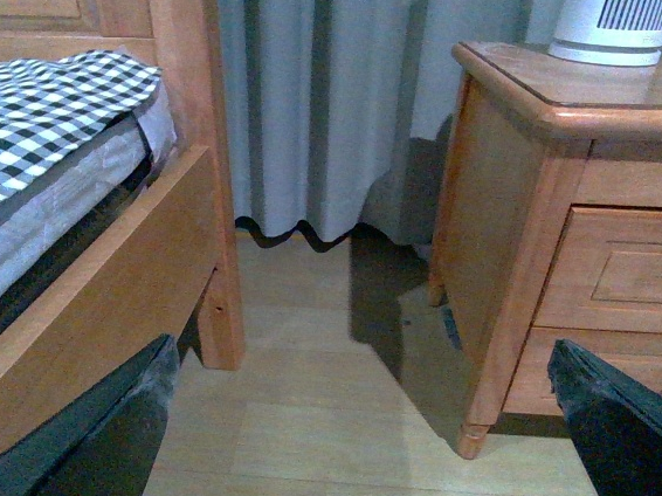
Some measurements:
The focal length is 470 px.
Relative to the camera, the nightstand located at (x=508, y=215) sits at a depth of 19 inches.
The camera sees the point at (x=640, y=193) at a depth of 17 inches.
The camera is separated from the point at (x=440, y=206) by 30 inches.
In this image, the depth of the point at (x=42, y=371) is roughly 10 inches.
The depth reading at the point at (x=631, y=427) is 3 inches.
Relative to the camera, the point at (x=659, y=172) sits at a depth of 16 inches.
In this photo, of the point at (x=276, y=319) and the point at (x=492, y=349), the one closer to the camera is the point at (x=492, y=349).
